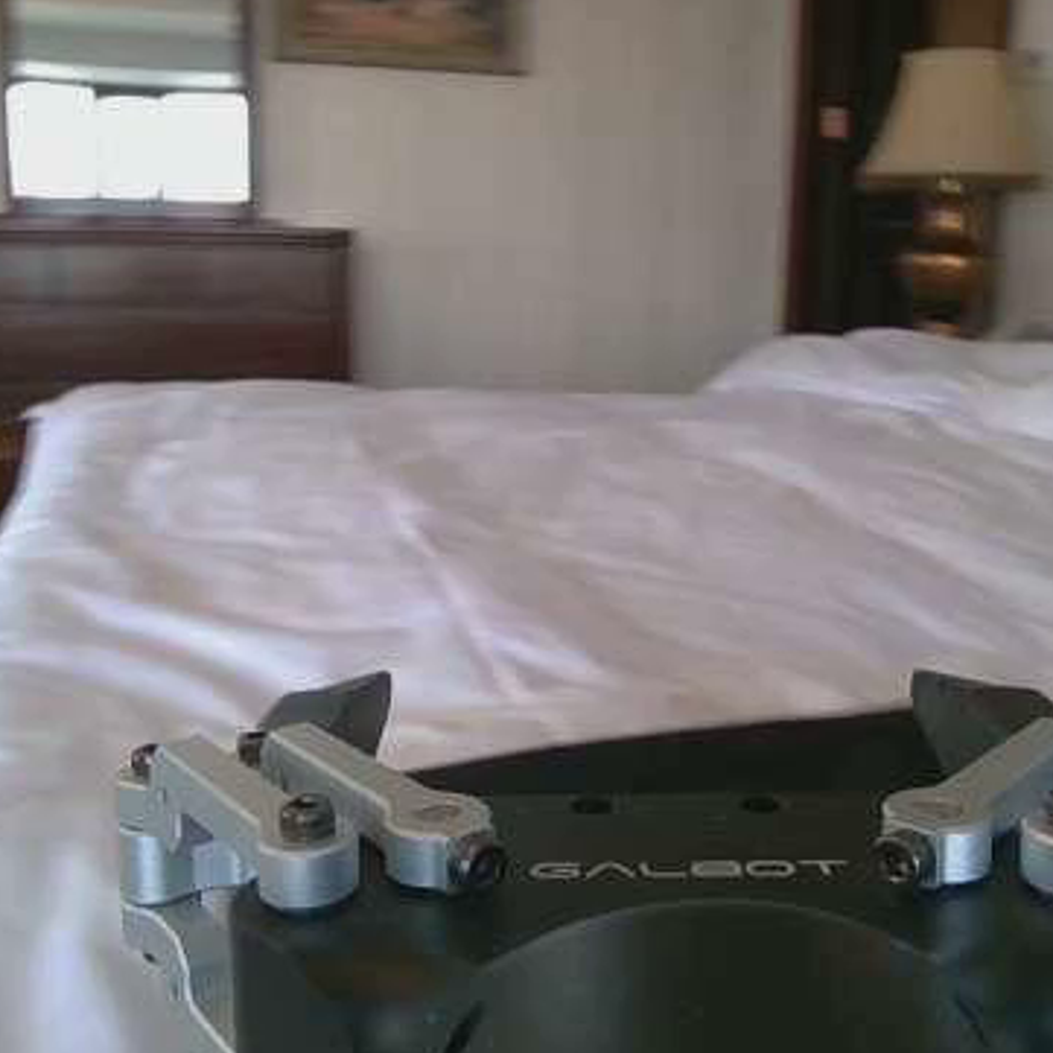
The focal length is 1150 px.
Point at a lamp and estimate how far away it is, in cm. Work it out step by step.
Location: (952, 141)
Opposite edges: (910, 290), (986, 51)
Size in the image = √((986 − 910)² + (290 − 51)²) = 251 px
True size ≈ 57.8 cm
Distance from the camera = focal length × true size / size in the image = 1150 × 57.8 / 251 = 264.8 cm
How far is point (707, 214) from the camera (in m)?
3.980
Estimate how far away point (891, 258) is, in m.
3.955
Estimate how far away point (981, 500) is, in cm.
101.4
